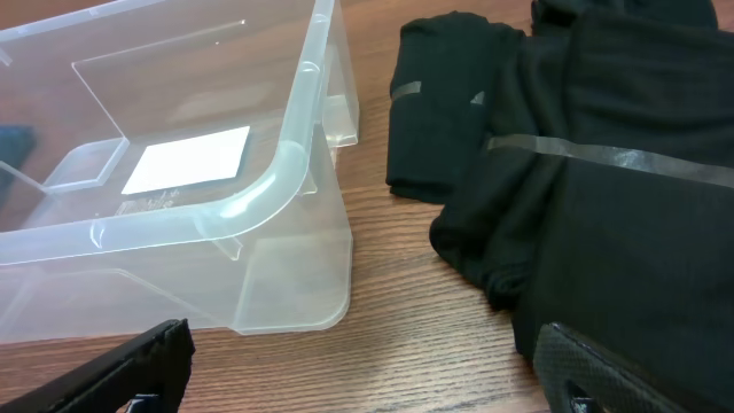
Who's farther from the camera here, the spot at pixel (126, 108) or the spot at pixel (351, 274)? the spot at pixel (126, 108)
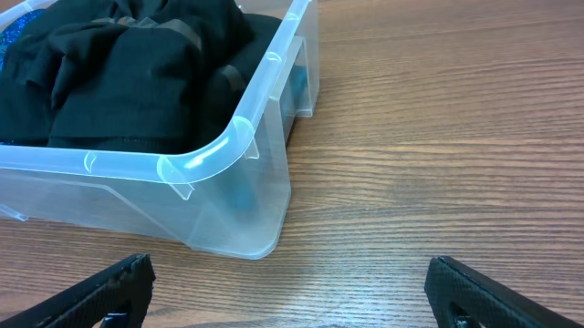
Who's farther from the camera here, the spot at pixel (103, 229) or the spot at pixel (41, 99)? the spot at pixel (103, 229)
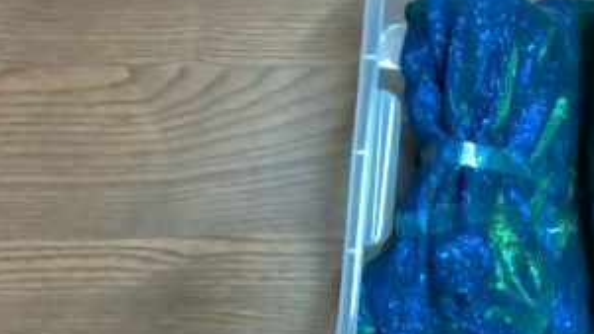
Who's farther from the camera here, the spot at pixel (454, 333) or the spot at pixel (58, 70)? the spot at pixel (58, 70)
